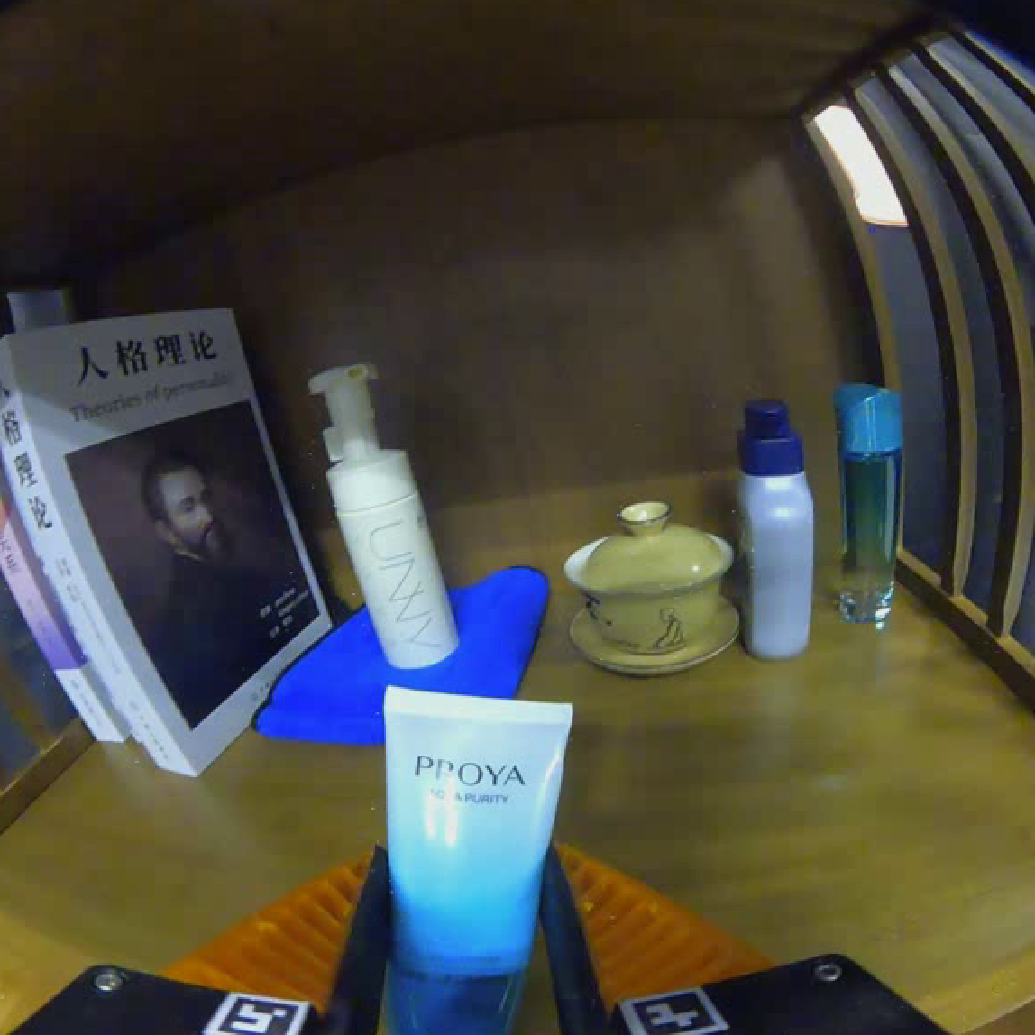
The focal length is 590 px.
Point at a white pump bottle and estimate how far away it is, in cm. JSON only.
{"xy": [386, 536], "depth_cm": 29.0}
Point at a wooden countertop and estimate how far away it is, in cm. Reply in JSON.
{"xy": [841, 815], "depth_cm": 15.7}
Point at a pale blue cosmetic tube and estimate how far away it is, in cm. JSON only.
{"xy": [464, 870], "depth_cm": 11.8}
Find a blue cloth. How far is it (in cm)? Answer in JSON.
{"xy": [455, 673], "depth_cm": 27.6}
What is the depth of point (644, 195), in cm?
25.4
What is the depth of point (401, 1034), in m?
0.109
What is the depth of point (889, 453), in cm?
20.6
